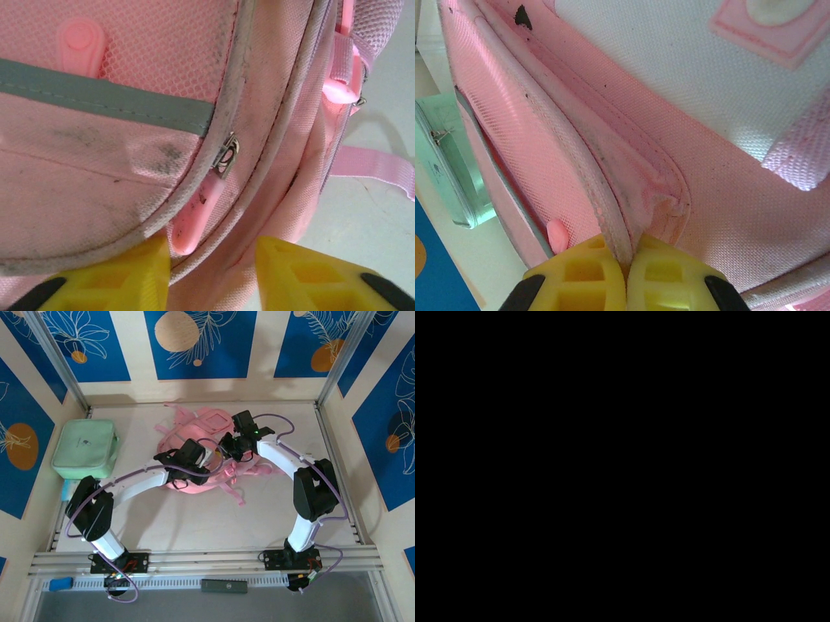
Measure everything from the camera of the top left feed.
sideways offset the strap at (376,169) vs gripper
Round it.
13 cm to the right

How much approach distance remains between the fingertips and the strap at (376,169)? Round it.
11 cm

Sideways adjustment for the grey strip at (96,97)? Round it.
3 cm to the left

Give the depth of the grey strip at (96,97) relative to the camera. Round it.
7 cm

